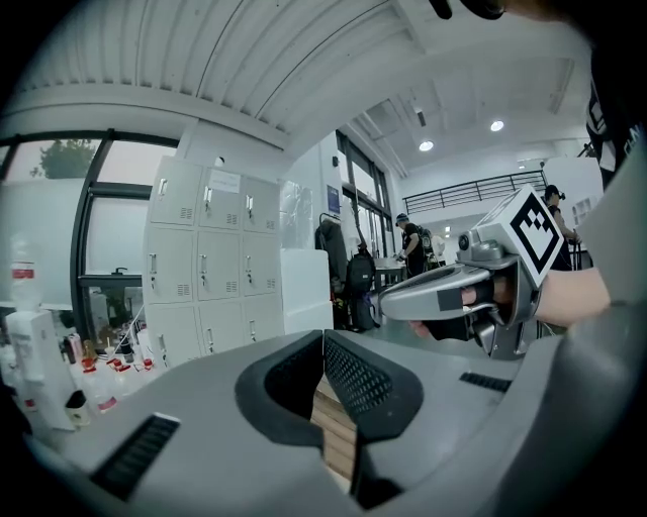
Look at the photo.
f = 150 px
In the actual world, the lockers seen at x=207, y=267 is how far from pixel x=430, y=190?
~7.53 meters

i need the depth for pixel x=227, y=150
~1.29 meters

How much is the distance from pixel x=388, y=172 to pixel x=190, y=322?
~6.96 meters

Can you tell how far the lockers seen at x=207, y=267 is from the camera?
~0.82 meters

